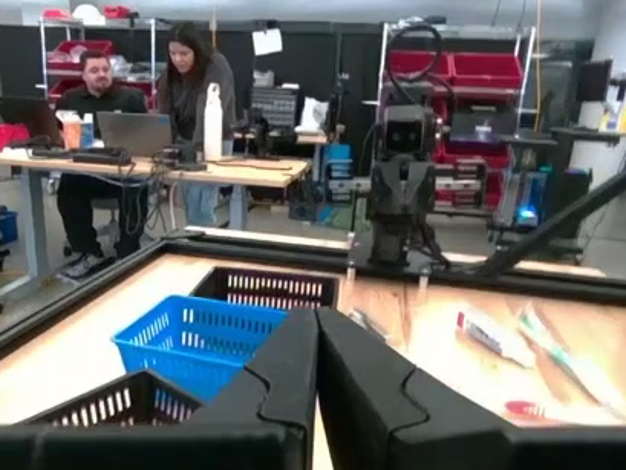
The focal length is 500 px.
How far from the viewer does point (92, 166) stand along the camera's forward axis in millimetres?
2078

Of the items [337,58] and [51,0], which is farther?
[51,0]

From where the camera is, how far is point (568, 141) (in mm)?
3540

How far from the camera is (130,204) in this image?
2.961 m

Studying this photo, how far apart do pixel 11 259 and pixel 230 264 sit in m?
2.840

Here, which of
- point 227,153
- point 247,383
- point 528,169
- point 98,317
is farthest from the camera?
point 528,169

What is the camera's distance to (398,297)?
0.690 m

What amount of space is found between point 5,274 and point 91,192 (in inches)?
27.82

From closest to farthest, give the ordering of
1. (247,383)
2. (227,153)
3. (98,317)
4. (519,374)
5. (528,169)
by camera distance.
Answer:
1. (247,383)
2. (519,374)
3. (98,317)
4. (227,153)
5. (528,169)

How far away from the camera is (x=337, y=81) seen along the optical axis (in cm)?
418.4

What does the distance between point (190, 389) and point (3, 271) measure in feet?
9.858

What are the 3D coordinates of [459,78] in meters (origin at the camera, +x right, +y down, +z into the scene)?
(1.096, -1.176, 3.863)

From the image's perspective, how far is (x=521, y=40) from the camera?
403.9 centimetres

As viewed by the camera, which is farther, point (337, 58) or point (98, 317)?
point (337, 58)

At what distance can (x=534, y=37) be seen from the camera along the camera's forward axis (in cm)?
400.4

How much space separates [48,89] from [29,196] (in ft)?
8.557

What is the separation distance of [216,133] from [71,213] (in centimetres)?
118.1

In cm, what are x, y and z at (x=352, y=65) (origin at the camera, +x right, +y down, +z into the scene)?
(31.8, -140.8, 418.4)

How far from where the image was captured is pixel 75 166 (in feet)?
6.846

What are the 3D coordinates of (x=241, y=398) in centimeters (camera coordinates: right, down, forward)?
(-1.0, 2.2, 6.5)

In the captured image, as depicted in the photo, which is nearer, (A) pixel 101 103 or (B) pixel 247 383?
(B) pixel 247 383

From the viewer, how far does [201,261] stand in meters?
0.775

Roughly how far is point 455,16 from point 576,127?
1585 millimetres
